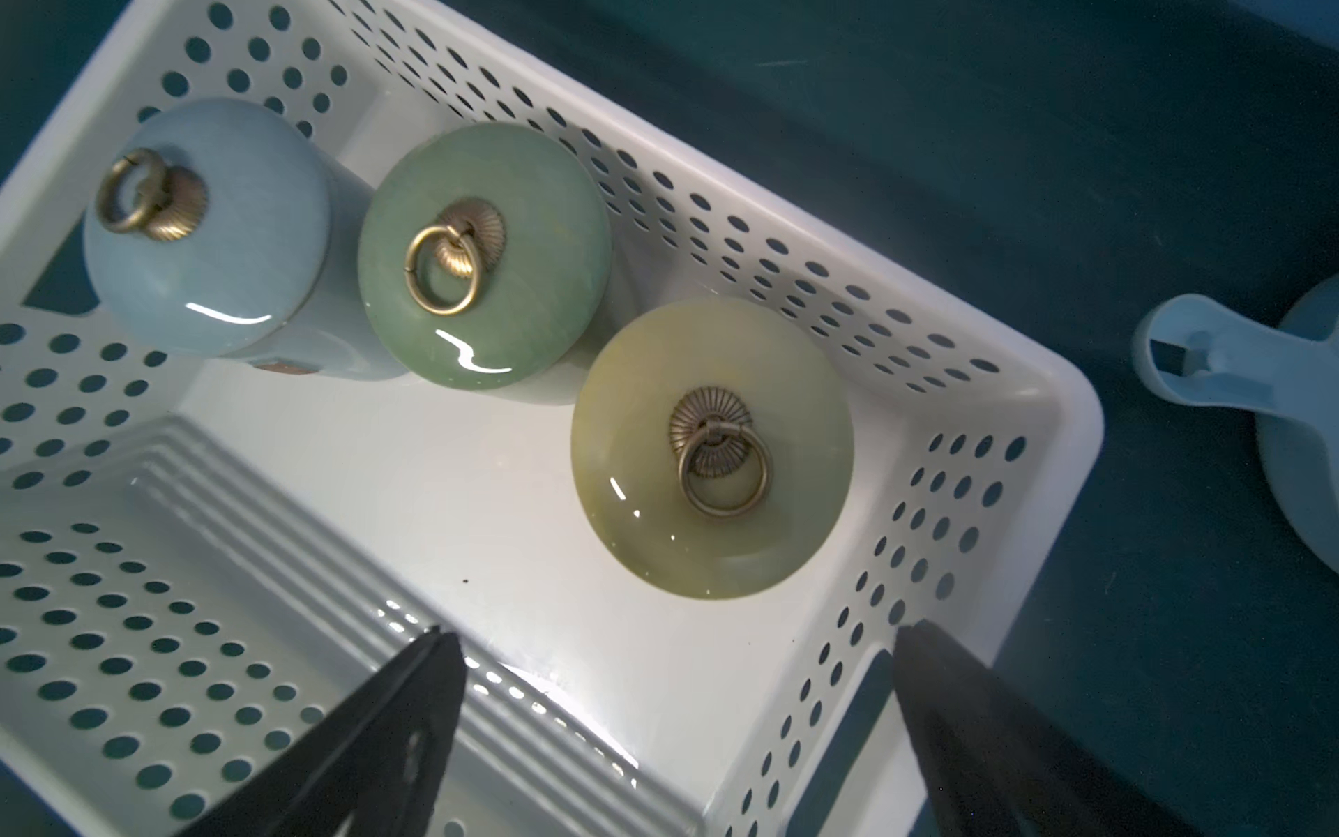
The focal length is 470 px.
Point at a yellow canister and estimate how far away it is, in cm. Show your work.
Location: (638, 464)
Edges: (570, 447), (853, 447)
Size in the image = 853 - 570 = 283 px
True size ≈ 7.8 cm
Distance = focal length × true size / size in the image = 470 × 7.8 / 283 = 13.0 cm
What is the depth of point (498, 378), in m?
0.139
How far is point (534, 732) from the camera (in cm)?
20.9
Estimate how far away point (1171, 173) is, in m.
0.219
